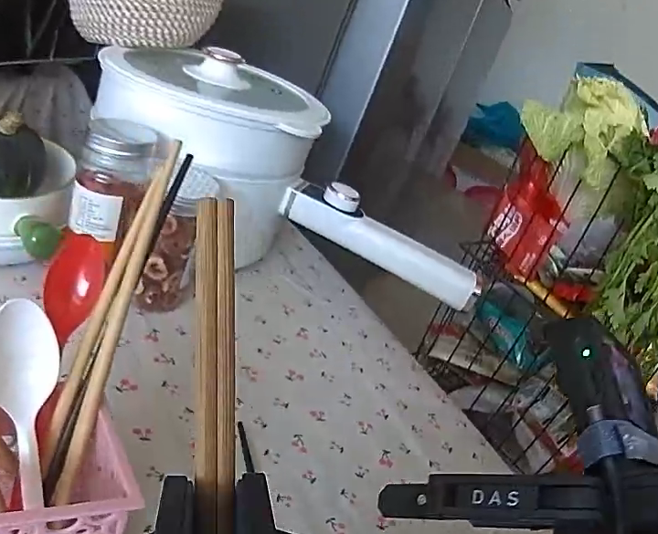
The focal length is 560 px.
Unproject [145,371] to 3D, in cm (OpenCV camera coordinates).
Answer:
(-14.2, 8.0, 41.5)

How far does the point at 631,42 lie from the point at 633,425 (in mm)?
3089

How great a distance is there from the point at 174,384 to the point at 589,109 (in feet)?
1.54

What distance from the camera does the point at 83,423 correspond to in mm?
234

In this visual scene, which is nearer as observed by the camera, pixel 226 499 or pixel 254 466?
pixel 226 499

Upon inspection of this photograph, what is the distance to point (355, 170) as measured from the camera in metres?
0.85

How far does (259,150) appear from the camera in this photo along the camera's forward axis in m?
0.49

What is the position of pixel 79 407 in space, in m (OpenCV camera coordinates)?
(-0.118, 0.066, 0.241)

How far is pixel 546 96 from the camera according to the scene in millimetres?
2840

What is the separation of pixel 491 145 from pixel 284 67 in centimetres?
219.0

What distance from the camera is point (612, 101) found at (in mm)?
506

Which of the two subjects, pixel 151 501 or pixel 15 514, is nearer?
pixel 15 514

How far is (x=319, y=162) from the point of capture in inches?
31.54

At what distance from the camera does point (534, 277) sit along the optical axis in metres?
0.62

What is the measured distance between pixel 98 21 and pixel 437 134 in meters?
0.93

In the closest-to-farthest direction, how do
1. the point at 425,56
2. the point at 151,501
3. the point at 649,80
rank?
the point at 151,501 < the point at 425,56 < the point at 649,80

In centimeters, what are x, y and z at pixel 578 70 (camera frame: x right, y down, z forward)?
(65.2, -51.0, 127.5)

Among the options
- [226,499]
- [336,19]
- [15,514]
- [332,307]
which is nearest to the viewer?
[226,499]

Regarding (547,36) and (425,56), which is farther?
(547,36)

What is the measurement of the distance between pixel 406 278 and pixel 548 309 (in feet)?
0.62

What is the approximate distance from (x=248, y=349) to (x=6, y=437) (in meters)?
0.28

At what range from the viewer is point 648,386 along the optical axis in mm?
529

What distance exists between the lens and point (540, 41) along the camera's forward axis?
2.79 metres
